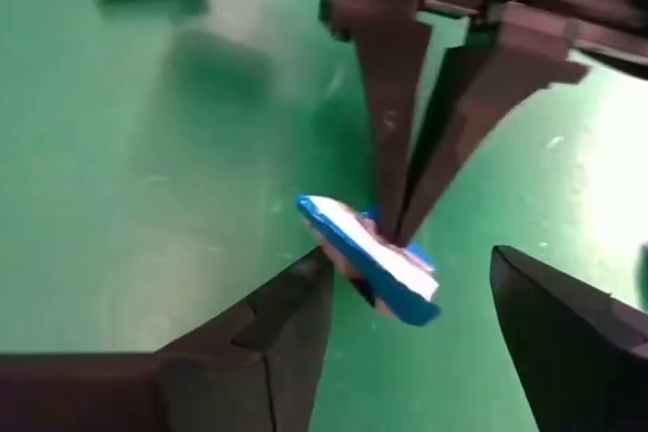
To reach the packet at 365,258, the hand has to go left.
